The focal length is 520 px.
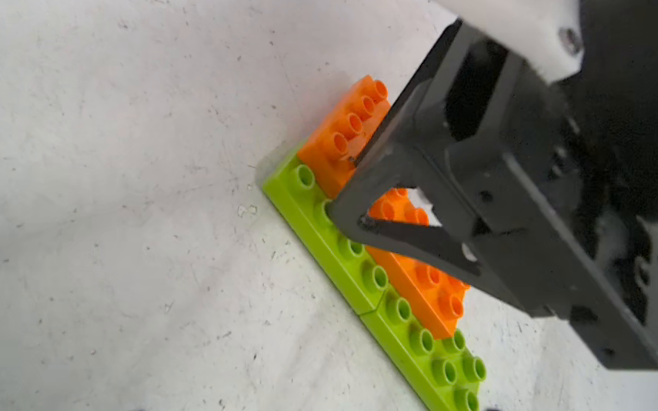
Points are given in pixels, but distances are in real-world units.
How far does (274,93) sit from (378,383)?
0.383 ft

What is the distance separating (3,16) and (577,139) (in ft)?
0.526

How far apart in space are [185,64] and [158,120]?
2.5cm

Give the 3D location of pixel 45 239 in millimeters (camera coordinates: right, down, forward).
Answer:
(-81, 9, 143)

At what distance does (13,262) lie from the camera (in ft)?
0.450

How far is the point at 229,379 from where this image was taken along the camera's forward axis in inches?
6.88

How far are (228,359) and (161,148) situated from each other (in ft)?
0.228

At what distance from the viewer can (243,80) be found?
0.203 metres

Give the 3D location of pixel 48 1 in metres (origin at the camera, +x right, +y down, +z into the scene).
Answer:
(-0.092, -0.063, 0.156)

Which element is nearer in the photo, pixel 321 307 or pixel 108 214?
pixel 108 214

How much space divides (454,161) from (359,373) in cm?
13.0

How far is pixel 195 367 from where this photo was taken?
0.168 m

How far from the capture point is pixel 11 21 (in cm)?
14.7

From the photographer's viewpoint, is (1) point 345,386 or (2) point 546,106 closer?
(2) point 546,106

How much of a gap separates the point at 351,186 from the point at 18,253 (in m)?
0.100

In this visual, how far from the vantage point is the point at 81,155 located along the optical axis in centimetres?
15.5

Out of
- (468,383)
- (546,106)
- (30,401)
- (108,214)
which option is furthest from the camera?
(468,383)

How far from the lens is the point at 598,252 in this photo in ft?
0.348

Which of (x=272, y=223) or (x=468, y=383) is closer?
(x=272, y=223)

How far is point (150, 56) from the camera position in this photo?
17.7 cm

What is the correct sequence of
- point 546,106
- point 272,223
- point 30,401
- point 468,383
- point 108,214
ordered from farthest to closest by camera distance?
1. point 468,383
2. point 272,223
3. point 108,214
4. point 30,401
5. point 546,106

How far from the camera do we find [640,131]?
10.7 cm

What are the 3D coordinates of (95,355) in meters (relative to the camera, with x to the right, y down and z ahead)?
(-0.067, 0.039, 0.148)
